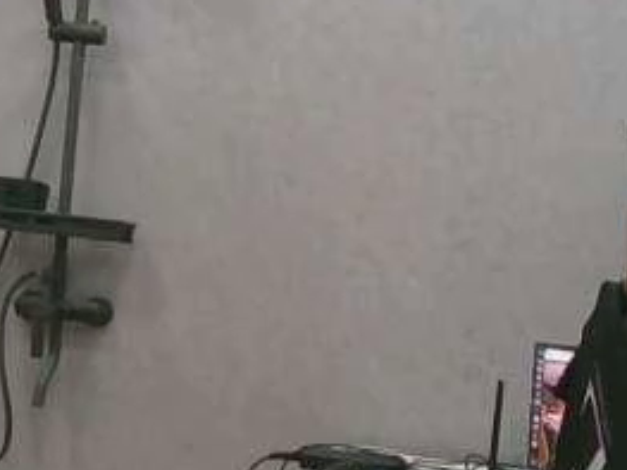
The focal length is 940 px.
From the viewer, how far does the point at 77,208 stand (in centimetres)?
189.0

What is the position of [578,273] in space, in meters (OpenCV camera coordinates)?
(0.502, 0.075, 1.787)

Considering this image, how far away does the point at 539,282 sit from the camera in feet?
5.884

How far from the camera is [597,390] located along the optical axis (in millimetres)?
933

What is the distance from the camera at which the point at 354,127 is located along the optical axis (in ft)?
6.033

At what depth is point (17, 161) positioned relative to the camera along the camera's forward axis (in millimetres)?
1903

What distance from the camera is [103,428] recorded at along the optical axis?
1.868 meters

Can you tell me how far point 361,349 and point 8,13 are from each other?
97.1 cm

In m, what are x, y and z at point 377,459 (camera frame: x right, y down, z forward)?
(0.111, 0.386, 1.576)

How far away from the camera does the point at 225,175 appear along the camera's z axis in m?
1.861

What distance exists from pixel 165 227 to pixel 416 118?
20.96 inches

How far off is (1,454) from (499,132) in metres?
1.173

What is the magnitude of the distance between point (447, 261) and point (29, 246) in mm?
834

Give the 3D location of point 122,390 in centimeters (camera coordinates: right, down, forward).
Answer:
(-38.7, 31.5, 186.6)

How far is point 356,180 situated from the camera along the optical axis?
6.019 feet

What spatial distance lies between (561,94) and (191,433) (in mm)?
969

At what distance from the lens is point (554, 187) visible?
179.8 cm

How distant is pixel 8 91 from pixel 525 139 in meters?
1.024
